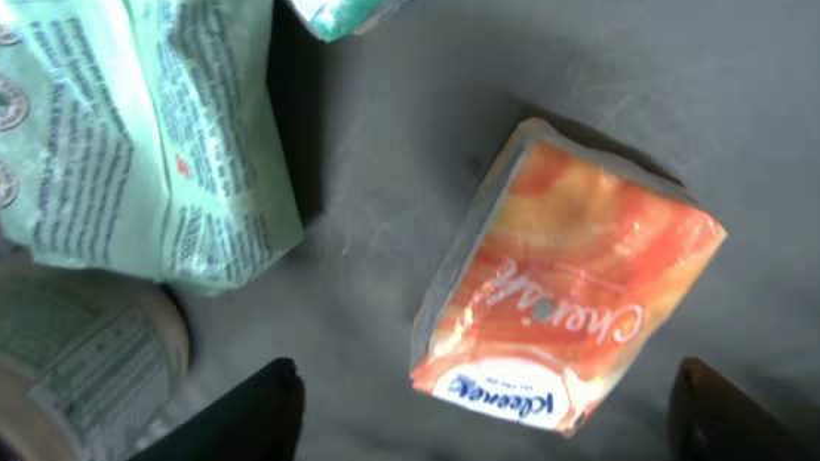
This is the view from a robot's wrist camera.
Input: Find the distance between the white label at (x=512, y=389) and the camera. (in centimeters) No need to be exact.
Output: 12 centimeters
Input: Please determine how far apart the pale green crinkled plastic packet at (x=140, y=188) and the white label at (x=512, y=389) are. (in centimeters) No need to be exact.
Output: 10 centimeters
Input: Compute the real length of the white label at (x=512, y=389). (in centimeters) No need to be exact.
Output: 3 centimeters
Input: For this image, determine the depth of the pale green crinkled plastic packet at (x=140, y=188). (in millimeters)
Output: 110 millimeters
